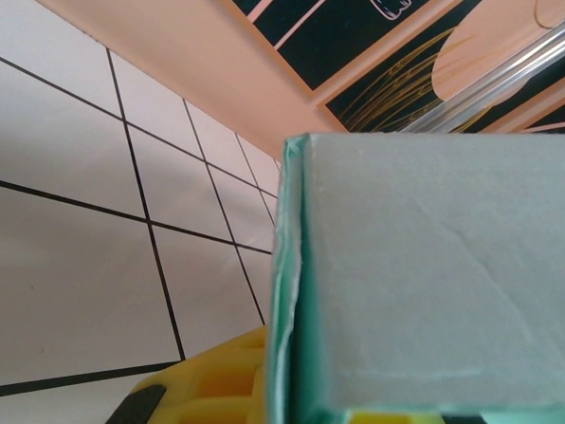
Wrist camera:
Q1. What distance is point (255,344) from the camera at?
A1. 0.08 meters

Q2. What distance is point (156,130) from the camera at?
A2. 0.34 meters

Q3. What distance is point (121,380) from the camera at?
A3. 0.18 meters

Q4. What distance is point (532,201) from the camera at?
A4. 0.07 meters

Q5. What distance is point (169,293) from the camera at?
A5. 0.24 meters

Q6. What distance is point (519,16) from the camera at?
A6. 0.59 meters

